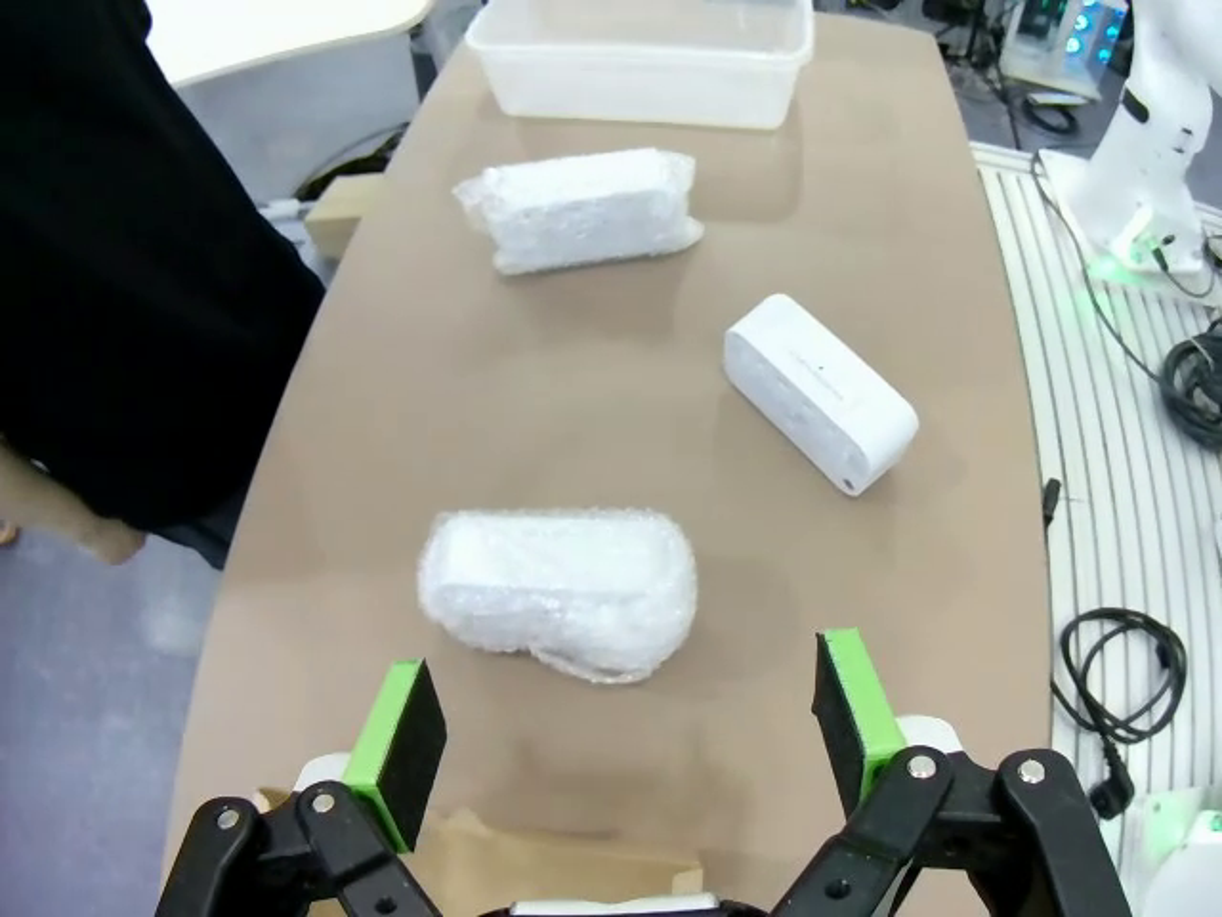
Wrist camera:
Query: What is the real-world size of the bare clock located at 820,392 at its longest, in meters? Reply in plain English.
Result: The longest measurement of the bare clock located at 820,392 is around 0.135 m.
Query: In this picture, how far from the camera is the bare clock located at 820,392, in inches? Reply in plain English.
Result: Relative to the camera, the bare clock located at 820,392 sits at a depth of 16.4 in.
